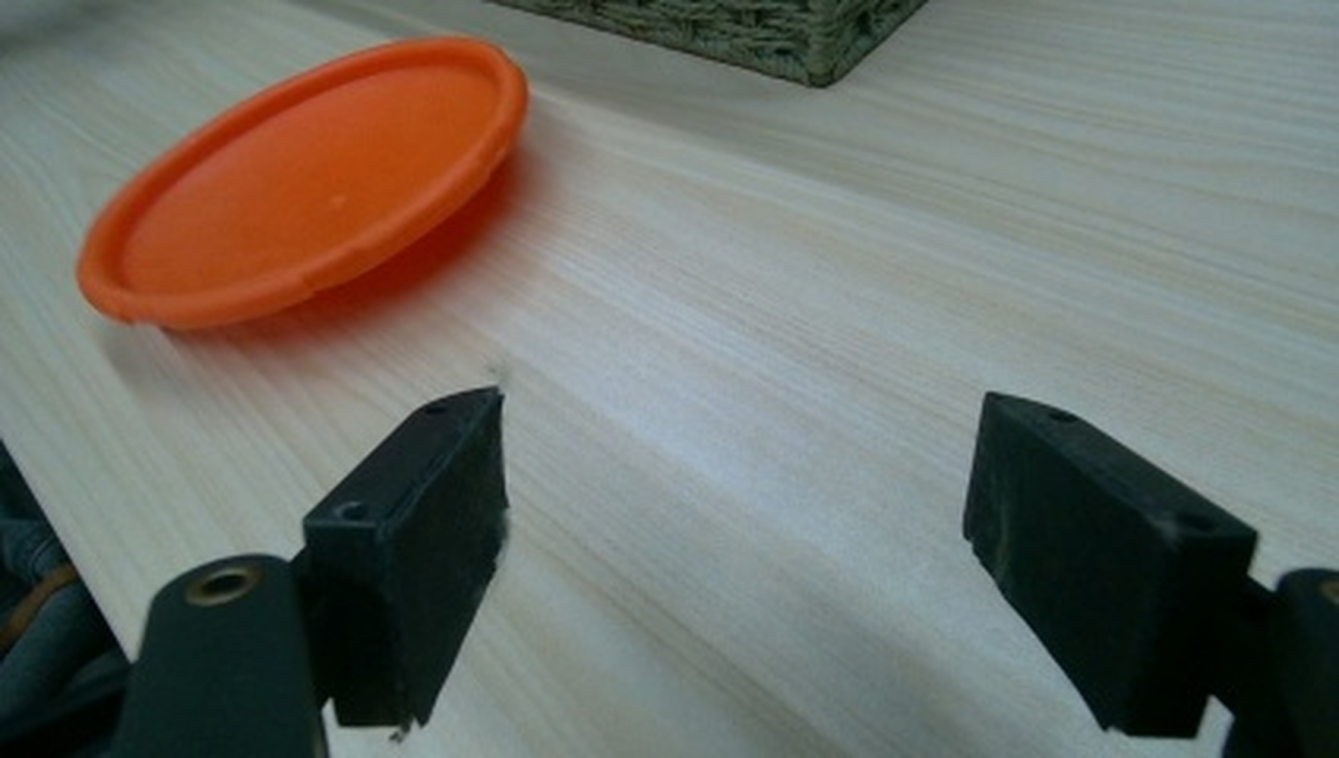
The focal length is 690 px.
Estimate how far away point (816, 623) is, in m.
0.13
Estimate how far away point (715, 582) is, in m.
0.14
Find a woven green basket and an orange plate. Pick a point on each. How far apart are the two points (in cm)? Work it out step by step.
Woven green basket: at (800, 39), depth ≈ 22.6 cm
Orange plate: at (314, 181), depth ≈ 24.1 cm
Difference in the image plane ≈ 17.4 cm
Depth difference = 24.1 - 22.6 = 1.5 cm
Total distance = sqrt(difference in the image plane^2 + depth difference^2) = sqrt(17.4^2 + 1.5^2) = 17.5 cm
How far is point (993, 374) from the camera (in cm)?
15.5
